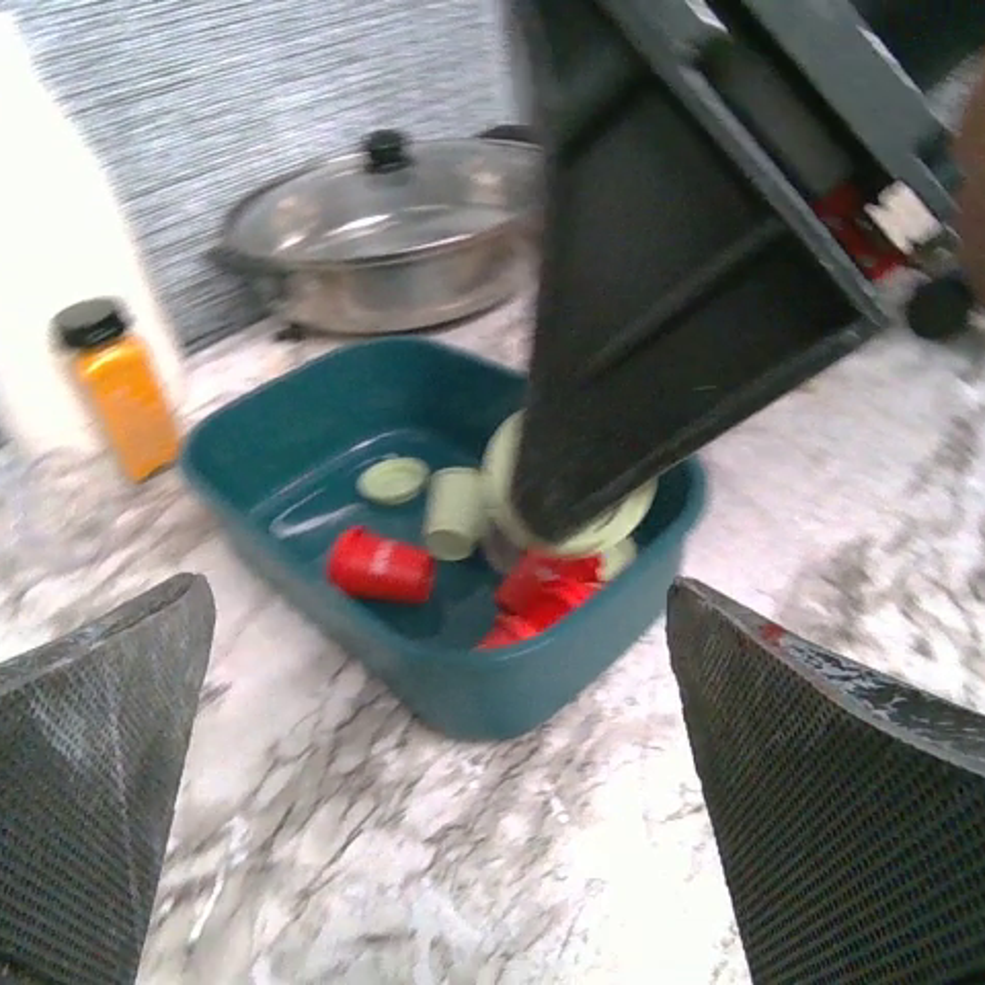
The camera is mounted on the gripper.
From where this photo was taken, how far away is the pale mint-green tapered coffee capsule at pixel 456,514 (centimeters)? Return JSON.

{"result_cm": 39.0}

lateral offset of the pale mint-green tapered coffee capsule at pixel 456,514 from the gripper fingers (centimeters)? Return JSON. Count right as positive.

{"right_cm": 1.2}

